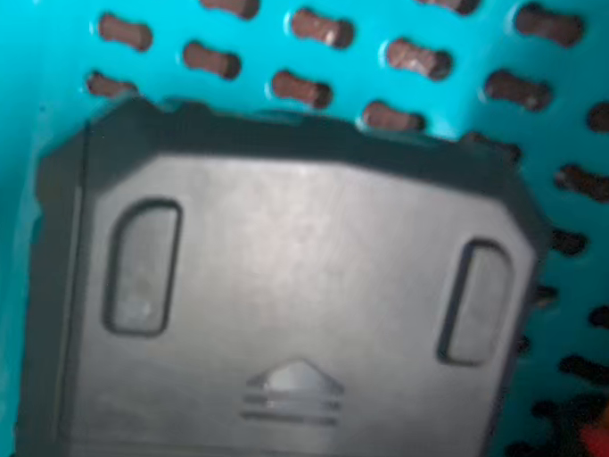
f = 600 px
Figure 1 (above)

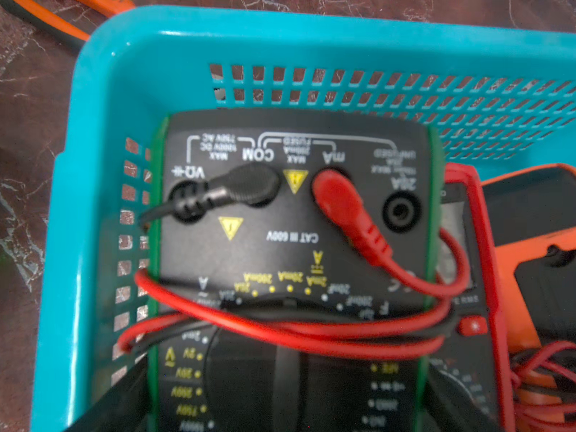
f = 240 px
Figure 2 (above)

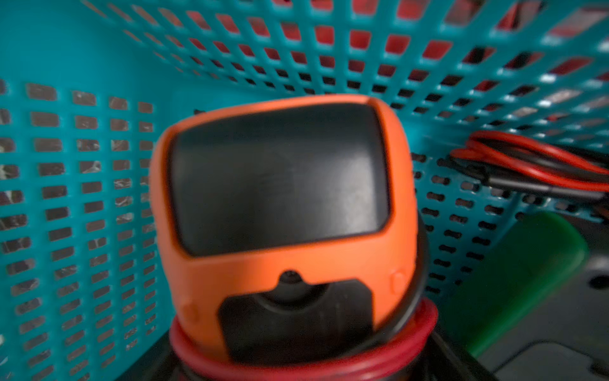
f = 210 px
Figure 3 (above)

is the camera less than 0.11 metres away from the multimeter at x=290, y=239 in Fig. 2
Yes.
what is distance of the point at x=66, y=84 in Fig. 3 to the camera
About 0.089 metres.
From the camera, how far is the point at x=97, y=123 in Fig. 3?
About 0.102 metres.
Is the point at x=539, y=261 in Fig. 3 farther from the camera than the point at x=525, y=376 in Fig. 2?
No.
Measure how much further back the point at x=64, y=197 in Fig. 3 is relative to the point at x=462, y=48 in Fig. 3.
About 0.035 metres.
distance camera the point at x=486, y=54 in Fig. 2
About 0.124 metres.
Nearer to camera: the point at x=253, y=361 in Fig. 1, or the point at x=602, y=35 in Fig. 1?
The point at x=253, y=361 in Fig. 1.
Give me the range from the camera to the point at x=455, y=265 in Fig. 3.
About 0.129 metres.
